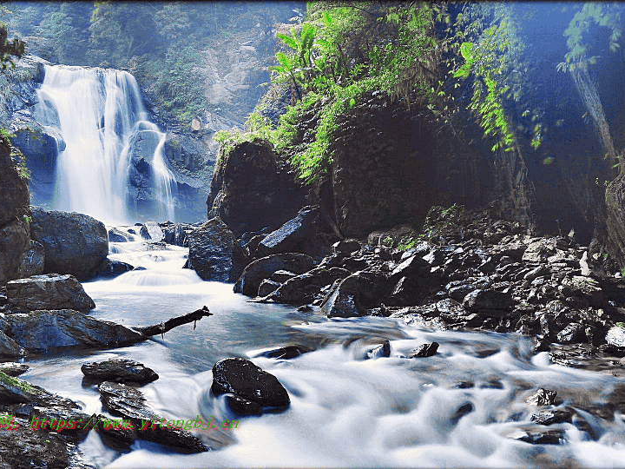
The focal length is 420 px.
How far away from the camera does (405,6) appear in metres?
3.24

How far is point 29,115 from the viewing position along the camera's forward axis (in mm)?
9460

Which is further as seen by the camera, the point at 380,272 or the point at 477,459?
the point at 380,272

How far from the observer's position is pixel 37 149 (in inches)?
490

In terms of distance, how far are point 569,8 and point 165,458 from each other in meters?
3.35

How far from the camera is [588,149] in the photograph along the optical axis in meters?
3.89

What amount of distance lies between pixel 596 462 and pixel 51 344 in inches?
146

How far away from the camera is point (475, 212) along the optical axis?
4.97m

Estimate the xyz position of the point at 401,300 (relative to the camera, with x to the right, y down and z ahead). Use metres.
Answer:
(1.03, 0.76, 4.93)

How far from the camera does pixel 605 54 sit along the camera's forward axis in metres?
2.84

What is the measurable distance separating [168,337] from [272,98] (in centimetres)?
633

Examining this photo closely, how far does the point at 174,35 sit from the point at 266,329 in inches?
110

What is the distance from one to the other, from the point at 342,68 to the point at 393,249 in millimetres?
2825

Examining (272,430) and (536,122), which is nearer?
(272,430)

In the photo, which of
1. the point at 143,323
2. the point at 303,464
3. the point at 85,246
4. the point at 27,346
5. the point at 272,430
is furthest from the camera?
the point at 85,246

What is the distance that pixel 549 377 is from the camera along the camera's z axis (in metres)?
2.94

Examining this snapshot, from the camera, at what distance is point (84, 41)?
13.3ft

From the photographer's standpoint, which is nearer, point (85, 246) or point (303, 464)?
point (303, 464)

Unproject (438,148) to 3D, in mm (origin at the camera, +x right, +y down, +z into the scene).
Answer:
(1672, -1144, 5619)

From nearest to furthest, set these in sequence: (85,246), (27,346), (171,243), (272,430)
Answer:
1. (272,430)
2. (27,346)
3. (85,246)
4. (171,243)

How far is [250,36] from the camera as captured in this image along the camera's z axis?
4.57 m

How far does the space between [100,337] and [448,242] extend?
3713 millimetres

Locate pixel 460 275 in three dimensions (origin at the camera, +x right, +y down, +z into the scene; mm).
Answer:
(1652, 461, 4740)
